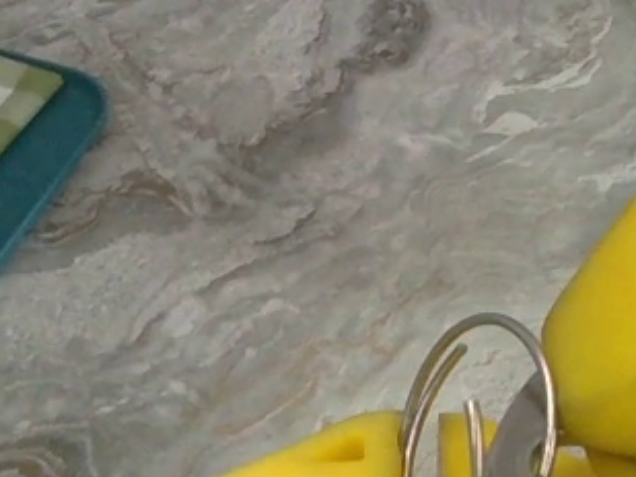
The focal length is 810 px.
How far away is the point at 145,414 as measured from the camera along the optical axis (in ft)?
1.231

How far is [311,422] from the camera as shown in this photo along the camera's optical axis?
37.5cm

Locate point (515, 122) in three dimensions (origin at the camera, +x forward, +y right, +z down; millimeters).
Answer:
(500, 125, -74)

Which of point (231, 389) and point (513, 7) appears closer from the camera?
point (231, 389)

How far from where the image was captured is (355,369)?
1.288 ft

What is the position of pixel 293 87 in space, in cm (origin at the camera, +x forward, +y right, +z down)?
(50.8, -1.5, -9.6)

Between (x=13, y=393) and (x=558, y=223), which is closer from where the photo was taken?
(x=13, y=393)

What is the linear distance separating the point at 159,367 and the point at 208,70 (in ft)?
0.677

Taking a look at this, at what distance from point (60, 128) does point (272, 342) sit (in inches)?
7.06

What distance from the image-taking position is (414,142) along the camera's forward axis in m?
0.484

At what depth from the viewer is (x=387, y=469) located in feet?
0.255

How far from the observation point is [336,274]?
1.393ft

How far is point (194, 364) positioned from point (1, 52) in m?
0.237

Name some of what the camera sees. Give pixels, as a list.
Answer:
- keyring (490, 321)

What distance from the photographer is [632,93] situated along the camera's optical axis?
0.522 m

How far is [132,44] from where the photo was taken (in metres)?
0.525

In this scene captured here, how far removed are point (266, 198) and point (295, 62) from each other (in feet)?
0.384

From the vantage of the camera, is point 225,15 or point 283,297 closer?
point 283,297
